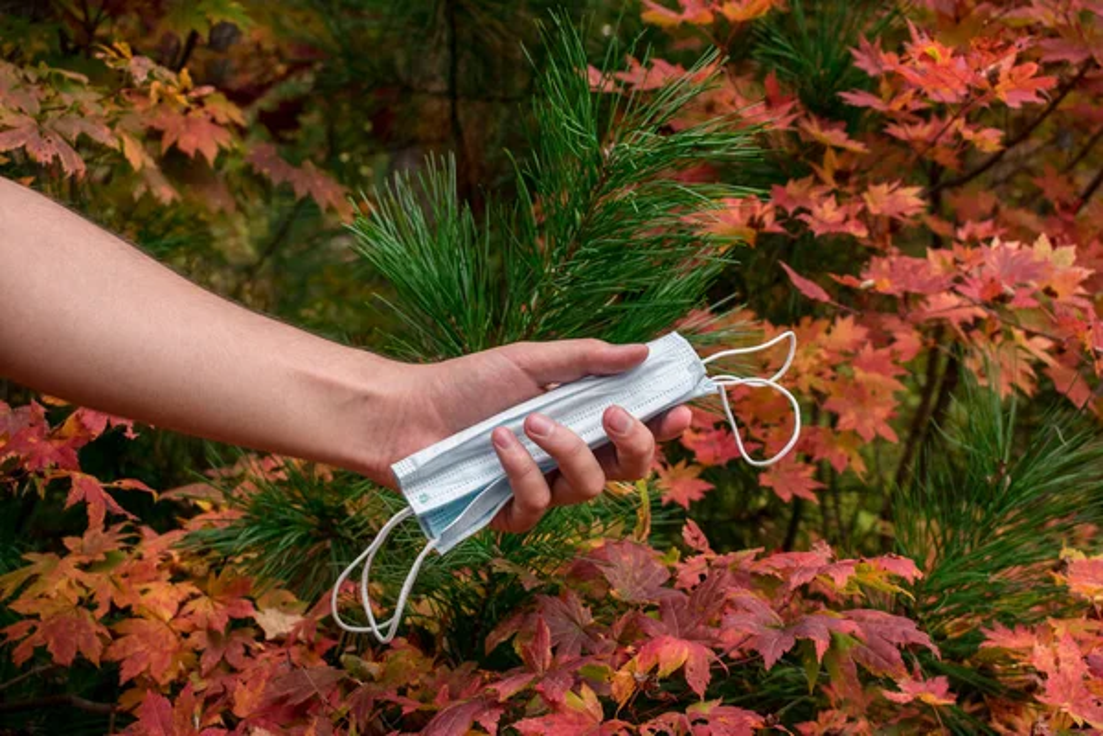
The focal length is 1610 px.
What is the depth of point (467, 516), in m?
0.860
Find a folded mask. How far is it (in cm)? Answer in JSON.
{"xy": [482, 481], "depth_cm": 86.2}
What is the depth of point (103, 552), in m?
1.049
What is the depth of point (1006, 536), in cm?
99.5
